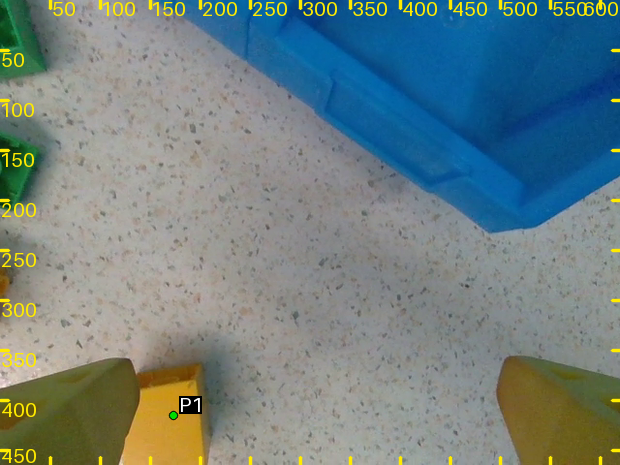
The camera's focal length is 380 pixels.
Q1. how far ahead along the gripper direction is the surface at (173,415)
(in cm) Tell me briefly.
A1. Approx. 3.8 cm.

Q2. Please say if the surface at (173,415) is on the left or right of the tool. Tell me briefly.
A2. For the surface at (173,415), it's left.

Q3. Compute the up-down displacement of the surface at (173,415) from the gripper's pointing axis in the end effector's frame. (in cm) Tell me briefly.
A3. Approximately 6.3 cm down.

